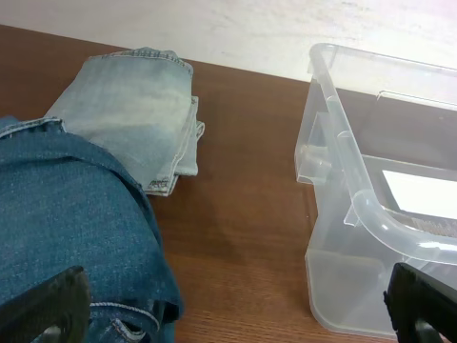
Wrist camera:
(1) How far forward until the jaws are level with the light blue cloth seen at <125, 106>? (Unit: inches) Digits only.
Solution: 10.3
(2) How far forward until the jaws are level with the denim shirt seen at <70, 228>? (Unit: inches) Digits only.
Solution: 3.1
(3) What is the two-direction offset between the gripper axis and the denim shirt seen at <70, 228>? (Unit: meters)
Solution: 0.102 left, then 0.038 down
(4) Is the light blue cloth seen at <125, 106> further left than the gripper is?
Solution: Yes.
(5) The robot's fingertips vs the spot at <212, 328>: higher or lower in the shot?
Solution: Higher.
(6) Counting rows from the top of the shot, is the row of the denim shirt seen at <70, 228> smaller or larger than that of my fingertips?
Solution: Smaller.
